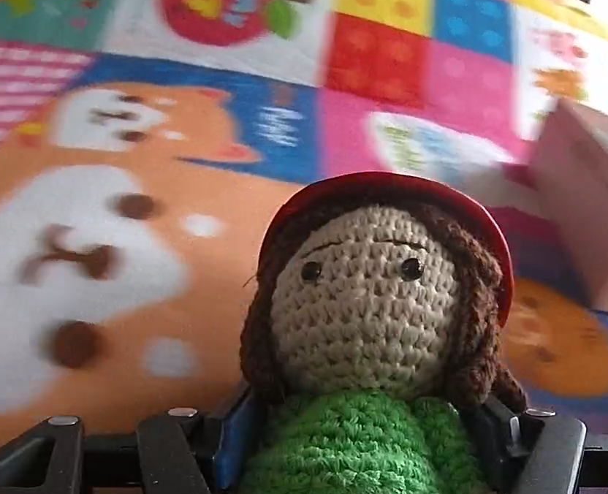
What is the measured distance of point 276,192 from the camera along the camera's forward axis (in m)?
0.284

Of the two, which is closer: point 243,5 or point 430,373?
point 430,373

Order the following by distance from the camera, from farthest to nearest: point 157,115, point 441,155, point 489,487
point 441,155, point 157,115, point 489,487

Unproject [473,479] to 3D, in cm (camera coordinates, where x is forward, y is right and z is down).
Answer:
(9.8, 3.3, 4.6)

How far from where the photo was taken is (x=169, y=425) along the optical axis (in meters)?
0.096

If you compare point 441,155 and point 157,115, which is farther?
point 441,155

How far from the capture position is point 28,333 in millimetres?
168

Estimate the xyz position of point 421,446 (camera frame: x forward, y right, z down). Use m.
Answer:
(0.104, 0.023, 0.040)

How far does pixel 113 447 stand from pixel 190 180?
0.196m

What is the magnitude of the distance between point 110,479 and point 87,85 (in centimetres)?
34.6

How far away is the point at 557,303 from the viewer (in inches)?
10.15

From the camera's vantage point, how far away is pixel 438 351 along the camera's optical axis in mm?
118

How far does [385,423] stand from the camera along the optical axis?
0.106 meters

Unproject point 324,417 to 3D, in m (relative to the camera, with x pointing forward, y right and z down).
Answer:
(0.108, 0.004, 0.035)

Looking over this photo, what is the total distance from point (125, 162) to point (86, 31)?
0.773 feet

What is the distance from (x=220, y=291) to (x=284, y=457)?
0.116 metres

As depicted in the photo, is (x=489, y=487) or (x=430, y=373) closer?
(x=489, y=487)

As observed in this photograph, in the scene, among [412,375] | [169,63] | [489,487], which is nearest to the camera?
[489,487]

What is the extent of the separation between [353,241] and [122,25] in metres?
0.410

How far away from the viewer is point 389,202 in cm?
13.4

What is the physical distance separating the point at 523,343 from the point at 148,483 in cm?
19.3

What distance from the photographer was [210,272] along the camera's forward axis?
0.217m

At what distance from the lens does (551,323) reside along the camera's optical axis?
0.242 metres
